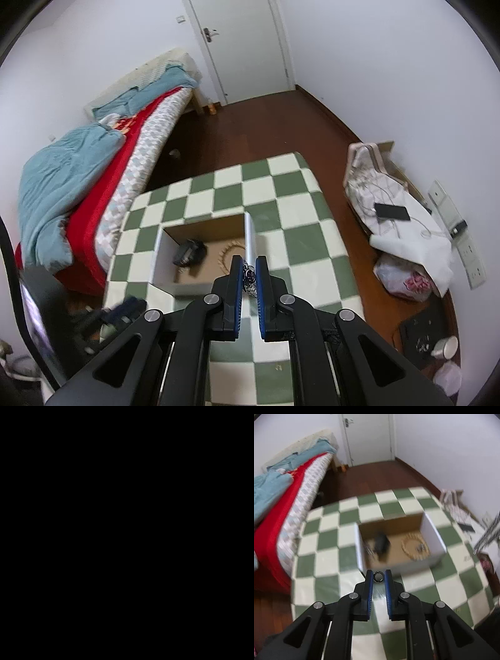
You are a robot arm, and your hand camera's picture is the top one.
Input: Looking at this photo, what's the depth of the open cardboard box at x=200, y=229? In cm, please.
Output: 36.2 cm or so.
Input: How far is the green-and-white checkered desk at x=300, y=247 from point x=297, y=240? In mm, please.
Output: Best guess: 14 mm.
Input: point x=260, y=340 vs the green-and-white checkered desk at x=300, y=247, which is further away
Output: The farther one is the green-and-white checkered desk at x=300, y=247.
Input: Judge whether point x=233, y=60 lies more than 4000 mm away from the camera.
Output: no
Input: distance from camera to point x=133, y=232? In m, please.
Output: That's 0.476 m.
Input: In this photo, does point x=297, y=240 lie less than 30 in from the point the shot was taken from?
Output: yes
